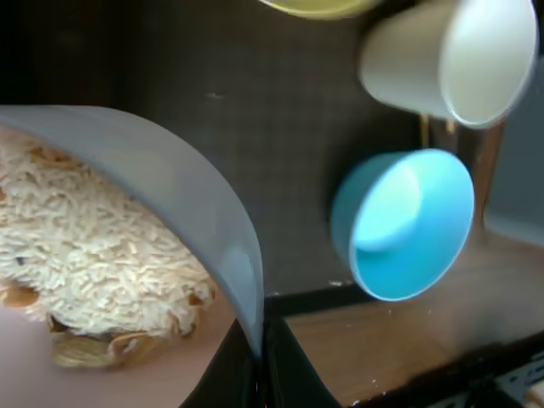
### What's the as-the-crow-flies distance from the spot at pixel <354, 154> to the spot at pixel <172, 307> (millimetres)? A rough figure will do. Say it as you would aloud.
Two hundred three millimetres

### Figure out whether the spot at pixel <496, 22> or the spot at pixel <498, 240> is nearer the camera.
The spot at pixel <496, 22>

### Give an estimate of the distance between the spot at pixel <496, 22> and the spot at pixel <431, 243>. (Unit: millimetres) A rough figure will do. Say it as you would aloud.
One hundred eighty-two millimetres

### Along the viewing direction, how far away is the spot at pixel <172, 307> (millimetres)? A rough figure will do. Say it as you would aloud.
One hundred thirty-three millimetres

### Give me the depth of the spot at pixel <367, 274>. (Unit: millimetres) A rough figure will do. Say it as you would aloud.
Three hundred three millimetres

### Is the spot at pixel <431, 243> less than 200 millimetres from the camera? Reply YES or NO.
NO

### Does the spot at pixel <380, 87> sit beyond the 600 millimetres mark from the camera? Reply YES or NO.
NO

